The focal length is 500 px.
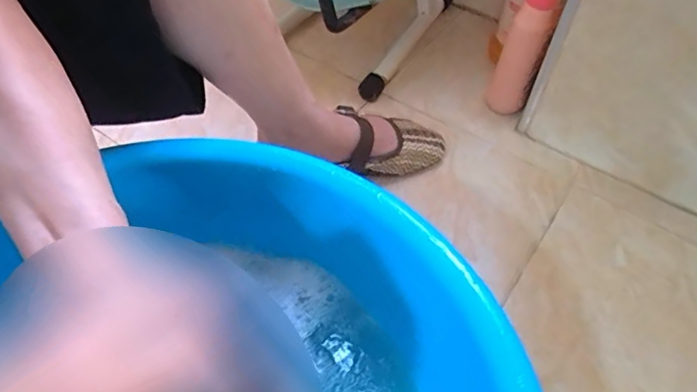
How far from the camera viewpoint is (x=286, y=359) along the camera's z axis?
1.395ft

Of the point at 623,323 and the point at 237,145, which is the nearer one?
the point at 237,145

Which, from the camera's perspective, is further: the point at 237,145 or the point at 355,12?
the point at 355,12

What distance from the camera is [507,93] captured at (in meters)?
0.703

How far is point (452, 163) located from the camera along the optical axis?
2.219 ft

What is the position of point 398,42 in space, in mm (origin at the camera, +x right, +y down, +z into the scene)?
(86, -265, 861)

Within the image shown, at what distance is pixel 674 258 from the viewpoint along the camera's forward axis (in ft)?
1.893

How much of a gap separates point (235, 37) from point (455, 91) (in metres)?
0.419

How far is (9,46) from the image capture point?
28.1 cm

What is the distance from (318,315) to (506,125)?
1.356 ft

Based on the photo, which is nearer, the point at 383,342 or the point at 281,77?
the point at 383,342

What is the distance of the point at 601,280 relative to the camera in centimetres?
56.1

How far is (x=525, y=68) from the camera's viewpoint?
659 millimetres

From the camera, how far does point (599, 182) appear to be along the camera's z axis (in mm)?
649

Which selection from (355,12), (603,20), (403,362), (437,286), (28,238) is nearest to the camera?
(28,238)

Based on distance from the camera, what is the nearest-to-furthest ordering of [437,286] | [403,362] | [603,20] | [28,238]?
1. [28,238]
2. [437,286]
3. [403,362]
4. [603,20]

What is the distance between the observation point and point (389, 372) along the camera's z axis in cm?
43.3

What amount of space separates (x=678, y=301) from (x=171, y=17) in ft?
1.908

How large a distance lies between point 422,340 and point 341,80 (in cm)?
46.2

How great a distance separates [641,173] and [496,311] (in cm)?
39.1

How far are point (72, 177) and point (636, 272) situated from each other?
56.3cm

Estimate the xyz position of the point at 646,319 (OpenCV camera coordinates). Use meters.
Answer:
(0.316, 0.131, 0.534)

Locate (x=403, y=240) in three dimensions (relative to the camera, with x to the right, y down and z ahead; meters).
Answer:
(0.043, 0.034, 0.389)
